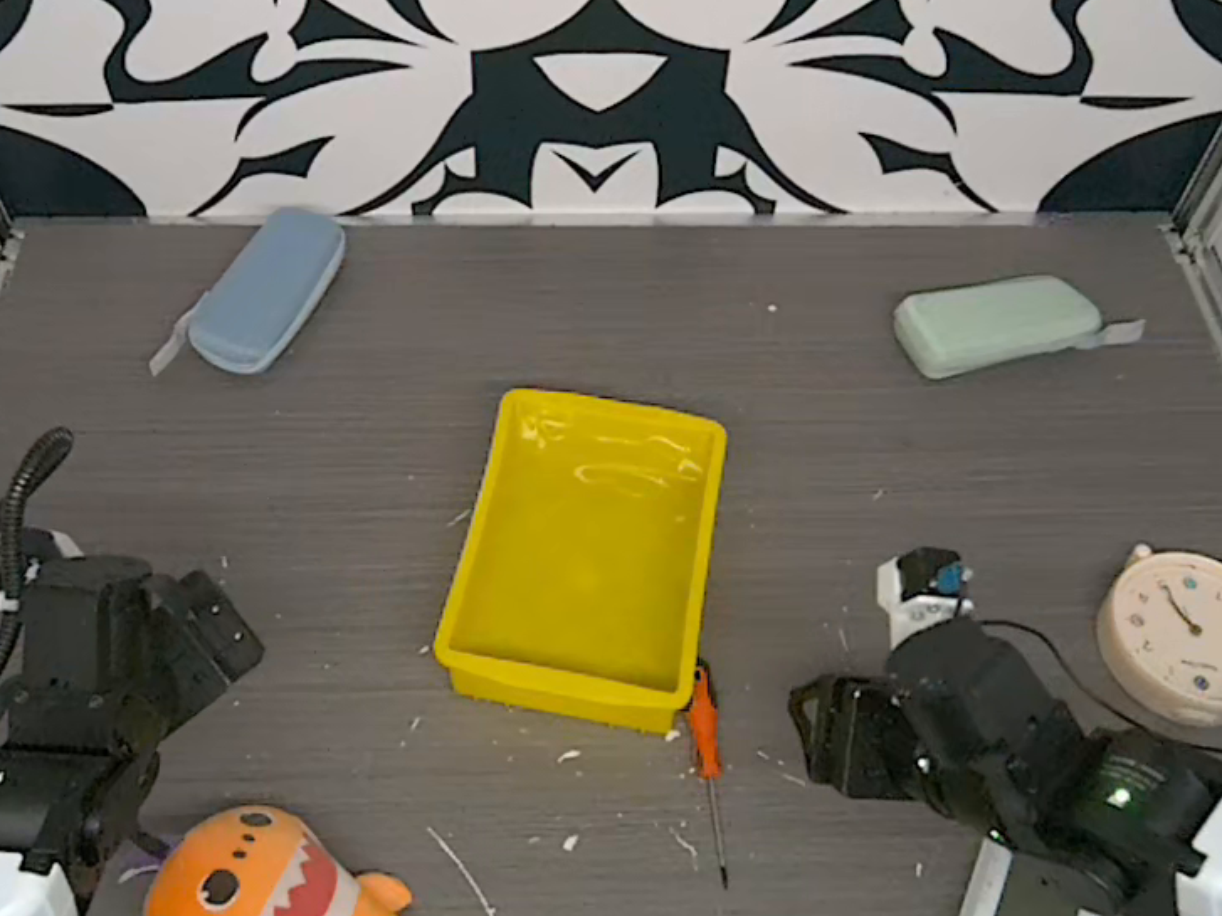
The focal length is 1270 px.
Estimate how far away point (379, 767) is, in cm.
90.2
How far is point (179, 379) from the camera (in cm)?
111.6
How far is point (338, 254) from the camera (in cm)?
117.9
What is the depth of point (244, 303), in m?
1.14
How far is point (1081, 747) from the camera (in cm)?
63.9
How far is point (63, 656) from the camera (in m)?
0.62
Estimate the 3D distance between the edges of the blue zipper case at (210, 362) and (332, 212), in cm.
18.7
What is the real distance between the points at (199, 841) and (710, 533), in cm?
40.3
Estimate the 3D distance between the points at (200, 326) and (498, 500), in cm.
34.3
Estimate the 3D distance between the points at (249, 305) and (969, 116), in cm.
68.7
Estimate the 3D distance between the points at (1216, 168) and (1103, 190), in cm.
9.9
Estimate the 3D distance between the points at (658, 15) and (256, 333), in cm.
44.9
